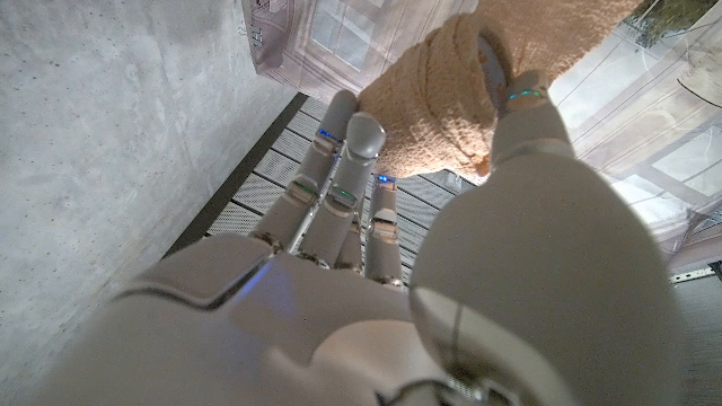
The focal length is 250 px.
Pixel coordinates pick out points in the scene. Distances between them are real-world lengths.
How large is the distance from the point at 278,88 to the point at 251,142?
1.077ft

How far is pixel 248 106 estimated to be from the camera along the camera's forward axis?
1.208m

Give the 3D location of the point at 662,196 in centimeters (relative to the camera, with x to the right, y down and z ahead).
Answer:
(74.2, -3.5, 62.7)

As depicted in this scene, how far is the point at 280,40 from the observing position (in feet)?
2.460

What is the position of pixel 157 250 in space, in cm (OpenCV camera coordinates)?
(-82.5, 14.3, 99.3)

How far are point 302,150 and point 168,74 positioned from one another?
892mm

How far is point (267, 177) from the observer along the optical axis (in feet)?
4.601

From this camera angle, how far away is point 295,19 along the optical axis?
0.700 meters

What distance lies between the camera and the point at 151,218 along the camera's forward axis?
0.885m

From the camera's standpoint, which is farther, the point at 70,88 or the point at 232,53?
the point at 232,53

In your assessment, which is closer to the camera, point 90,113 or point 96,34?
point 96,34

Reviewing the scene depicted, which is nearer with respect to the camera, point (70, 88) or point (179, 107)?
point (70, 88)

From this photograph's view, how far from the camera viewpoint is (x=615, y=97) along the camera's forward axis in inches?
20.68

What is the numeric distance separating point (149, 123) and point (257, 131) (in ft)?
2.406

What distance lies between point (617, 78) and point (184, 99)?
1127 millimetres

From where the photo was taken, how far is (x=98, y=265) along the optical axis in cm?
74.8

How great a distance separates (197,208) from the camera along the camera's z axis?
1.150 m

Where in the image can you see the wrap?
(446, 90)
